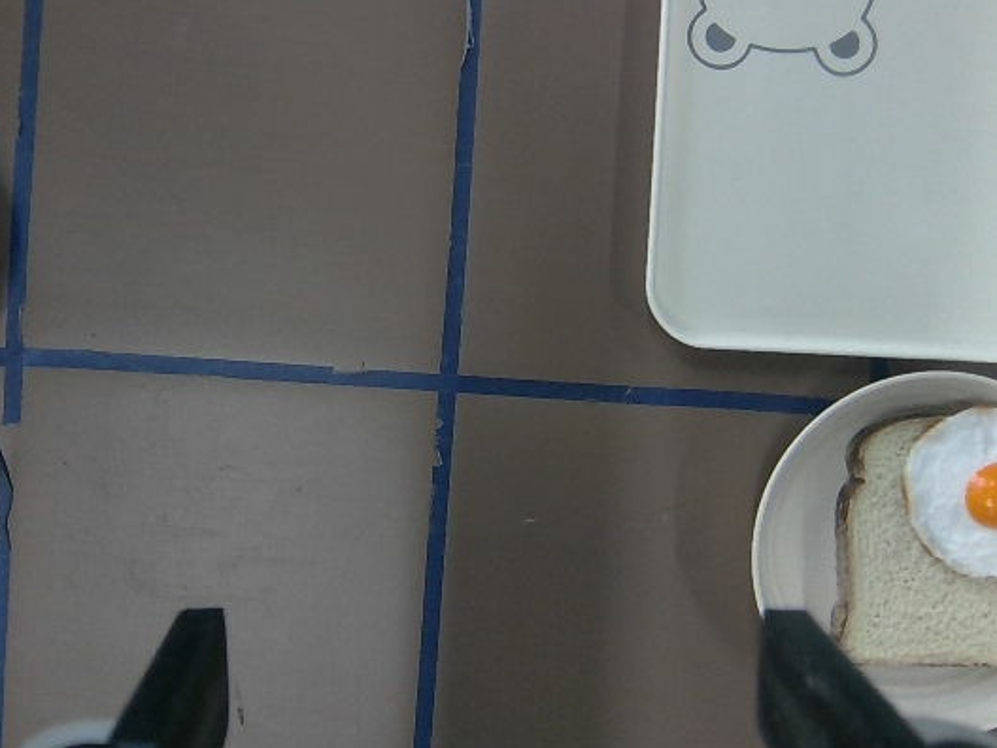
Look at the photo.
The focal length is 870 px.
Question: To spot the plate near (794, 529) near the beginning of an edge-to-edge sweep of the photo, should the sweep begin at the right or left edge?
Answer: right

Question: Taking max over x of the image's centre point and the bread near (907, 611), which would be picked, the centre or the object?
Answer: the object

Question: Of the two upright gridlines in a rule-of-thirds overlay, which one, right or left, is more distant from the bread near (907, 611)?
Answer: left

